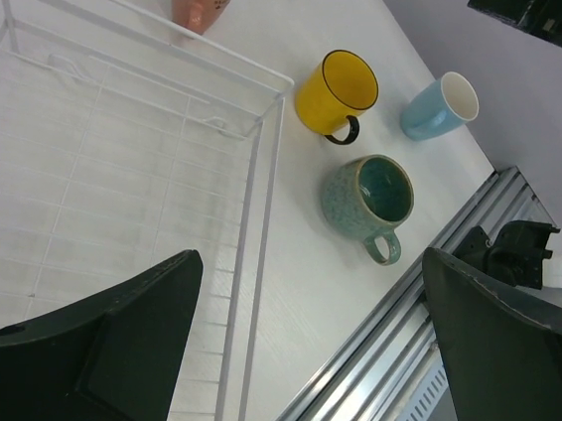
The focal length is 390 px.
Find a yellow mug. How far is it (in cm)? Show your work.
Position in the image: (354, 91)
Edge pixels: (317, 132), (359, 58)
Apparent span = sqrt((359 - 317)^2 + (132 - 58)^2) = 85 px
True span ≈ 11.5 cm
Distance = focal length * true span / apparent span = 390 * 11.5 / 85 = 52.8 cm
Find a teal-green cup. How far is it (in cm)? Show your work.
Position in the image: (356, 208)
Edge pixels: (348, 237), (402, 169)
Apparent span = sqrt((402 - 348)^2 + (237 - 169)^2) = 87 px
True span ≈ 11.2 cm
Distance = focal length * true span / apparent span = 390 * 11.2 / 87 = 50.2 cm
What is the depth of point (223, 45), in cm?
52.5
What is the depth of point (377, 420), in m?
0.480
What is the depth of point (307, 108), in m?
0.528
